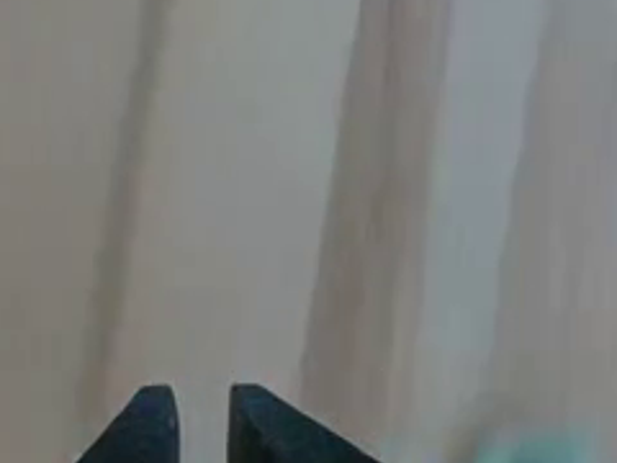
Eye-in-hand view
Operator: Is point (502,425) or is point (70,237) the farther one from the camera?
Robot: Out of point (502,425) and point (70,237), the one further from the camera is point (502,425).
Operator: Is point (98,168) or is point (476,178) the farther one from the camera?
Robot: Out of point (98,168) and point (476,178), the one further from the camera is point (476,178).
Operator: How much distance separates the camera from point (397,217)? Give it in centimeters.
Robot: The estimated depth of point (397,217) from the camera is 19 cm.
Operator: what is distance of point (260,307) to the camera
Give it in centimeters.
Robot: The distance from the camera to point (260,307) comes out to 18 cm.
